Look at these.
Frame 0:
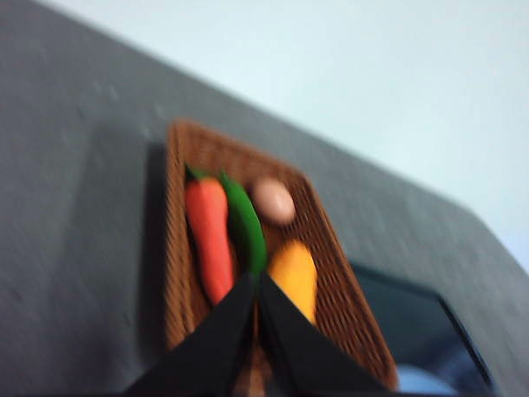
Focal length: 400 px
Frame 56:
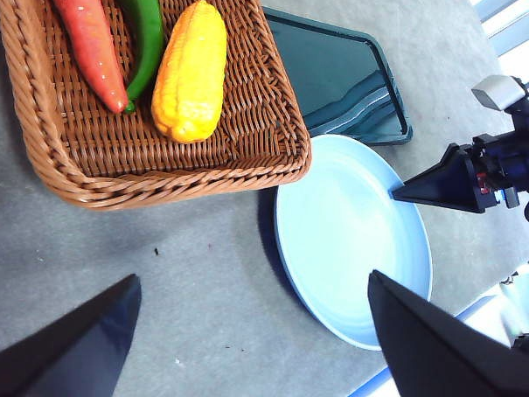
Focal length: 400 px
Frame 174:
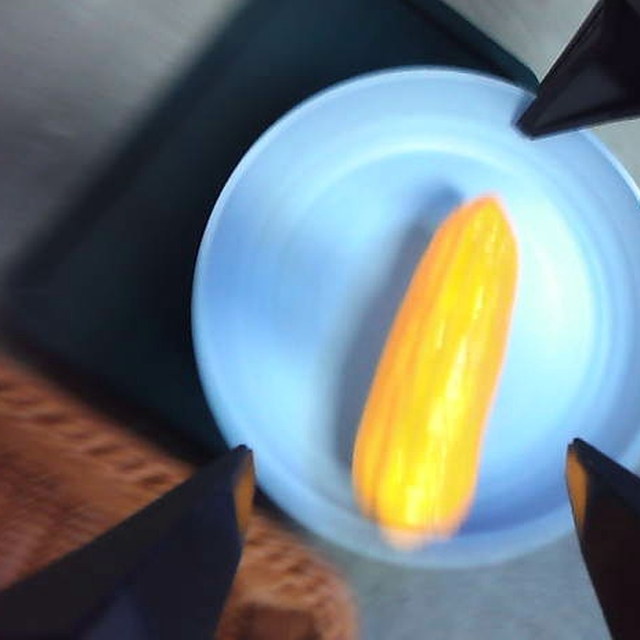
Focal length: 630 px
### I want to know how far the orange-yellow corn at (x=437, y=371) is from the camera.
approx. 24.2 cm

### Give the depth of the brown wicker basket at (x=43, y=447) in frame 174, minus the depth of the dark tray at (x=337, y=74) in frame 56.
-23.8 cm

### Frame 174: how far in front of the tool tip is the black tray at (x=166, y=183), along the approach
approx. 20.6 cm

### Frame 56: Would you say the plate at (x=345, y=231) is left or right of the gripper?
right

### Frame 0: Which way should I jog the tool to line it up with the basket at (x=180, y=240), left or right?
left

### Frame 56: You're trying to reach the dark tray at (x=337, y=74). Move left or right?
right

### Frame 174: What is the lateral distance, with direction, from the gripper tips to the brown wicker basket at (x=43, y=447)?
left: 14.4 cm

